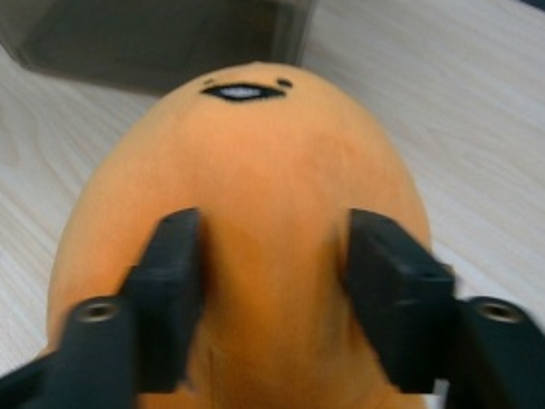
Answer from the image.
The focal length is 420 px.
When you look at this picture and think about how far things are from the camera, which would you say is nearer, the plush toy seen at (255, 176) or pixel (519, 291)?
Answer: Pretty sure it's the plush toy seen at (255, 176).
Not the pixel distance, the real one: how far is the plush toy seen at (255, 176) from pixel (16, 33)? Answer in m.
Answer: 0.233 m
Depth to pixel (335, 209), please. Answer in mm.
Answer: Roughly 99 mm from the viewpoint.
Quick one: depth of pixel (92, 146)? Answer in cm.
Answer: 23.9 cm, roughly.
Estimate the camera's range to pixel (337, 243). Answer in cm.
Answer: Roughly 9.8 cm from the viewpoint.
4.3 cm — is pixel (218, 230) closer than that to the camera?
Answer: no
